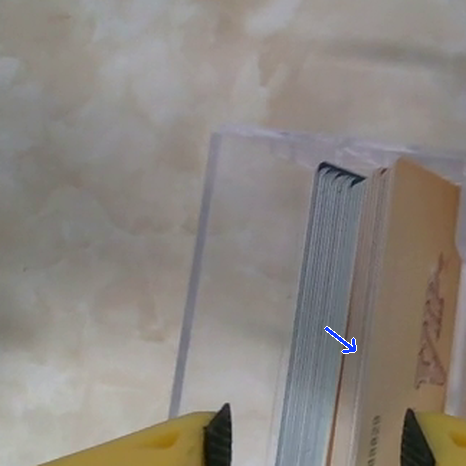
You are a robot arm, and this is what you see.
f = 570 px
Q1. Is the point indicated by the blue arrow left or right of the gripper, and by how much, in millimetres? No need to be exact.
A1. right: 9 mm

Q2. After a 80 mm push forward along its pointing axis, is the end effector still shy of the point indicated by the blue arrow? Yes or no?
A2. no

